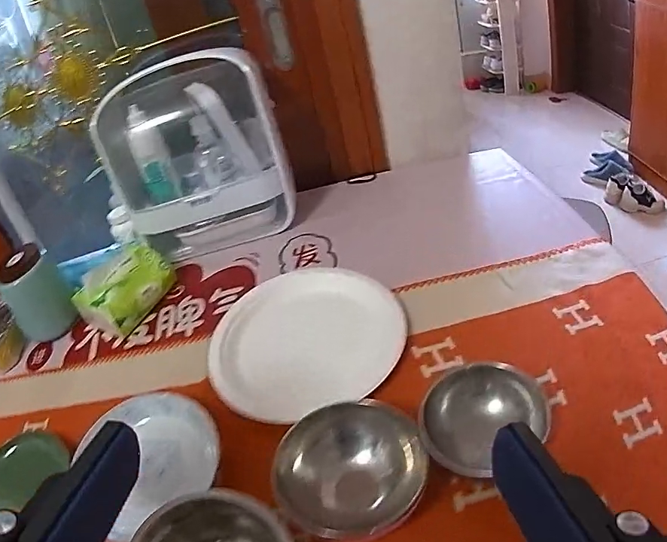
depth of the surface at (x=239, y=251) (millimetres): 711
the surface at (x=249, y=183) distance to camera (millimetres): 644
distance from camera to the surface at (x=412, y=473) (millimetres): 323
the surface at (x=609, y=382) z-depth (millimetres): 401
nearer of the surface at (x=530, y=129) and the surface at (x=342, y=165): surface at (x=342, y=165)
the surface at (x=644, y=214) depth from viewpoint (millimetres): 1710
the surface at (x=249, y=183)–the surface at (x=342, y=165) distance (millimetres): 226
